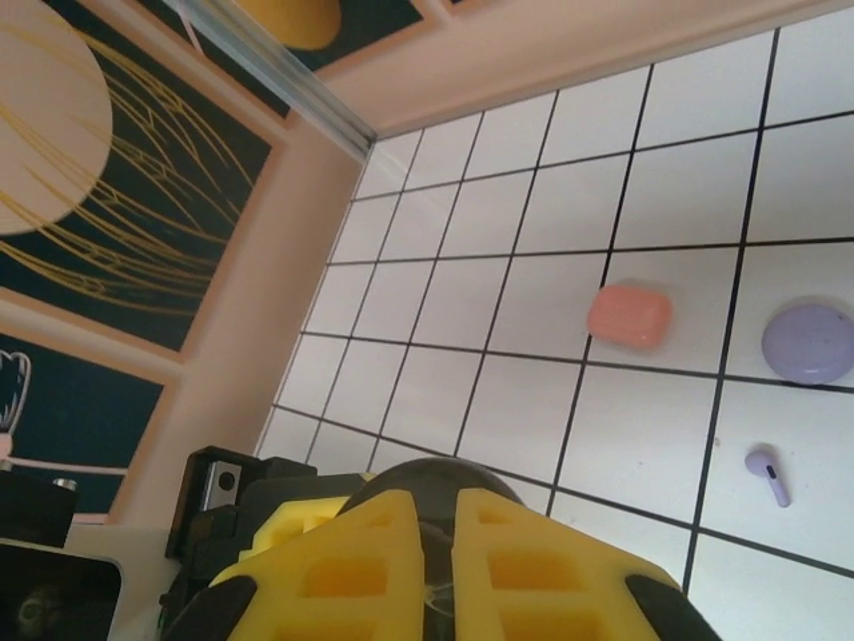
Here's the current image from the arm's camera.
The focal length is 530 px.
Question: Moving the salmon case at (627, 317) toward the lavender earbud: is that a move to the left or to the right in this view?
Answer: Right

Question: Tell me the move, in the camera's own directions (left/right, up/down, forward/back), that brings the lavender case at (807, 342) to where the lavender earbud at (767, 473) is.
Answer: 1 inch left, 3 inches down and 0 inches back

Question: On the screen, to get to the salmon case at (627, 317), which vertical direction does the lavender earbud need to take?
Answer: Up

